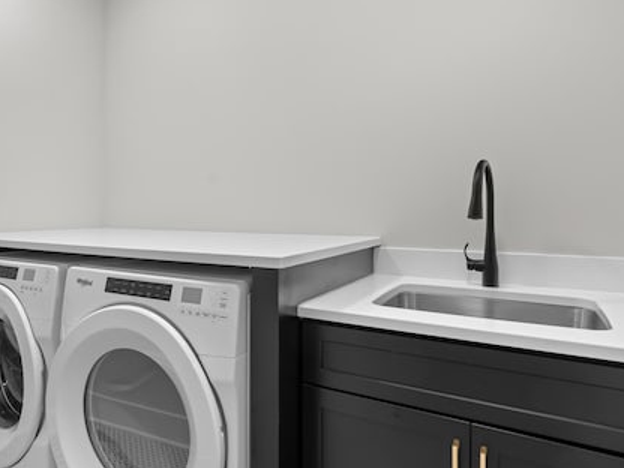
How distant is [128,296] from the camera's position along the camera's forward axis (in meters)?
1.38

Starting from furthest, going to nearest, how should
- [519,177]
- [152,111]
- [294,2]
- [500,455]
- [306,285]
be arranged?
[152,111] > [294,2] > [519,177] > [306,285] > [500,455]

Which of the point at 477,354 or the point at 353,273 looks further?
the point at 353,273

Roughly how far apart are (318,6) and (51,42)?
1.37 metres

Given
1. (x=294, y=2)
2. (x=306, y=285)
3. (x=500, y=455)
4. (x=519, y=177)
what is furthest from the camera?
(x=294, y=2)

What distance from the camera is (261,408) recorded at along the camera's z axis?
49.6 inches

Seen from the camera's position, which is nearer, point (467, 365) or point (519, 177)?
point (467, 365)

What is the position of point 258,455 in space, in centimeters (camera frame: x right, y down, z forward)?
(-14, 58, 126)

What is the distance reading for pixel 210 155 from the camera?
231 centimetres

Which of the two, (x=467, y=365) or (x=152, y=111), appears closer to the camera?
(x=467, y=365)

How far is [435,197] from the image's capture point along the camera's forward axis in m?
1.87

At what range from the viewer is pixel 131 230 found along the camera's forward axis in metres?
2.44

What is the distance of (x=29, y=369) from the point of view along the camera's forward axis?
152 centimetres

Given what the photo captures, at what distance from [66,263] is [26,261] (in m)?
0.16

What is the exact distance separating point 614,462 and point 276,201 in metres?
1.50

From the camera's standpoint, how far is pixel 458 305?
172 cm

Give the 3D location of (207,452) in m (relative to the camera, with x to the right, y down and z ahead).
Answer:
(-0.27, 0.56, 1.23)

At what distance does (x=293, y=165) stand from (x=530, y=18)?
104 centimetres

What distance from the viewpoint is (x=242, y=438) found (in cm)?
125

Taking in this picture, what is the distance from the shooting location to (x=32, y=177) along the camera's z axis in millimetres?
2217

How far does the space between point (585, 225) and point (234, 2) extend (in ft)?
5.82

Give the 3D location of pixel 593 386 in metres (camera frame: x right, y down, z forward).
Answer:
(0.58, 0.31, 1.05)

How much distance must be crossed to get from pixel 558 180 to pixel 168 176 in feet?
5.75
